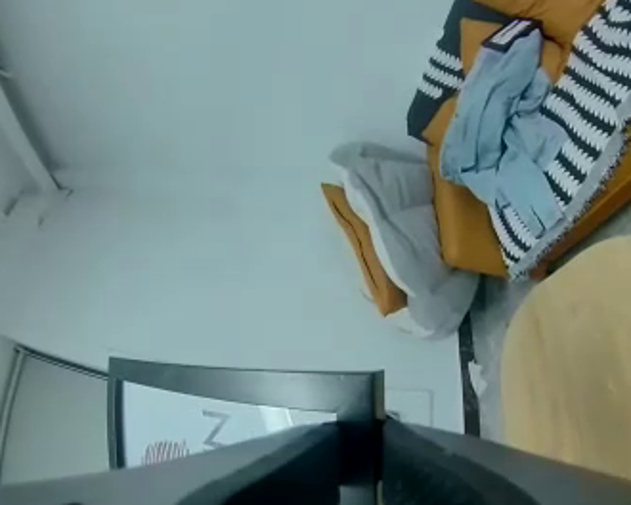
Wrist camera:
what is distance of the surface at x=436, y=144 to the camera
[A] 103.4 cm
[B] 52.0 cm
A

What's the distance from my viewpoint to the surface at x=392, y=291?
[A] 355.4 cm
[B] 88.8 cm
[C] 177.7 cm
B

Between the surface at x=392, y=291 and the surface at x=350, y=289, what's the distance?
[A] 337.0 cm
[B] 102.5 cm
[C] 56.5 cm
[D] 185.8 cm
C

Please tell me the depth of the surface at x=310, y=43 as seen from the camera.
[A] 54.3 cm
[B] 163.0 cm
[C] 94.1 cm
C

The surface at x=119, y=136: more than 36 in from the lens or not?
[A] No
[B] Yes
B

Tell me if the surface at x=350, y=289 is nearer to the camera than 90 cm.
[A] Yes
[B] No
B

